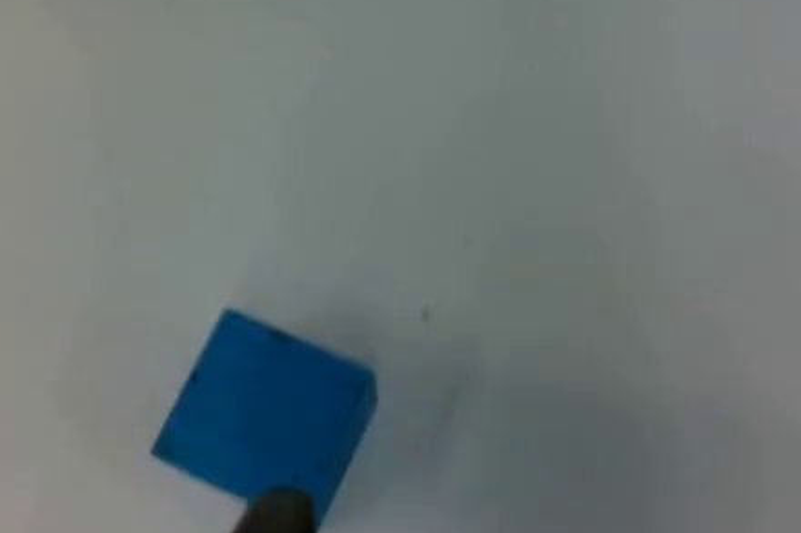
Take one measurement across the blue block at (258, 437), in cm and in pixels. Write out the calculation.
True span ≈ 4.8 cm
Edge pixels: (234, 492), (303, 342)
Span in pixels = √((303 - 234)² + (492 - 342)²) = 165 px
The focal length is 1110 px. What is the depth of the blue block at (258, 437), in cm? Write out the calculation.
Distance from the camera = focal length × true span / span in pixels = 1110 × 4.8 / 165 = 32.3 cm
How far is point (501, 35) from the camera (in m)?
0.41
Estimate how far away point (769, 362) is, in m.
0.37
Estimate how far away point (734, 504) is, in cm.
35.5
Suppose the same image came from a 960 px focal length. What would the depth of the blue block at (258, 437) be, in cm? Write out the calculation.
Distance from the camera = focal length × true span / span in pixels = 960 × 4.8 / 165 = 27.9 cm
